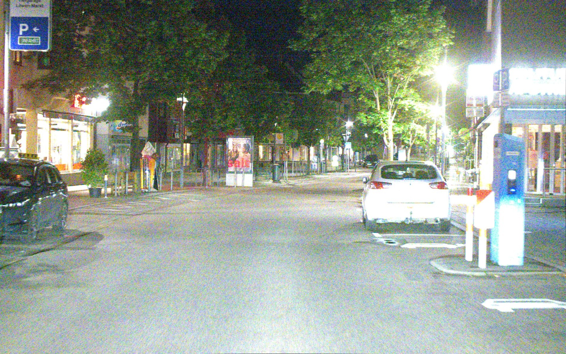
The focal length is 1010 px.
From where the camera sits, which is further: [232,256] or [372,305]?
[232,256]

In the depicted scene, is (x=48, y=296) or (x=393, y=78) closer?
(x=48, y=296)

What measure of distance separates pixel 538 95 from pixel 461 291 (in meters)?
20.9

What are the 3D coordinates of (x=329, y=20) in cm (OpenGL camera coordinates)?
(176, 558, -3710)

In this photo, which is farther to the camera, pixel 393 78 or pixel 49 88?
pixel 49 88

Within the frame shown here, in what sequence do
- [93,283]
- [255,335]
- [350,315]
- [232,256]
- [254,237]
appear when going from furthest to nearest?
[254,237]
[232,256]
[93,283]
[350,315]
[255,335]

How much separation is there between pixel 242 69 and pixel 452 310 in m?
41.5

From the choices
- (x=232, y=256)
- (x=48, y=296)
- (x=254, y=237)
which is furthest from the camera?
(x=254, y=237)

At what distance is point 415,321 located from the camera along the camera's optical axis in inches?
374

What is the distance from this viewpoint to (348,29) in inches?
1468

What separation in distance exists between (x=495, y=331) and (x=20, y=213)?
1099cm

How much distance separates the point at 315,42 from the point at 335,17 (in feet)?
4.14

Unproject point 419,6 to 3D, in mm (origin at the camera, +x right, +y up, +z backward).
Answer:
(5362, 6415, -39118)

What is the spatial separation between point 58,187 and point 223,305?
918cm

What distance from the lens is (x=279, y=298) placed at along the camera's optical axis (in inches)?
433

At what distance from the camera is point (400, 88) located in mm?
38186

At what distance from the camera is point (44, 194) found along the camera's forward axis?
60.6ft

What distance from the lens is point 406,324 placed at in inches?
366

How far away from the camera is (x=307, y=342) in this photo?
838 centimetres

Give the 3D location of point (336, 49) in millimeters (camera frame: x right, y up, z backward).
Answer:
(1971, 4395, -36034)

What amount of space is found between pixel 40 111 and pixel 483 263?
31.0m

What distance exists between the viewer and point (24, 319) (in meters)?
9.61

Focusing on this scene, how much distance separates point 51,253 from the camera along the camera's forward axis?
53.4 ft
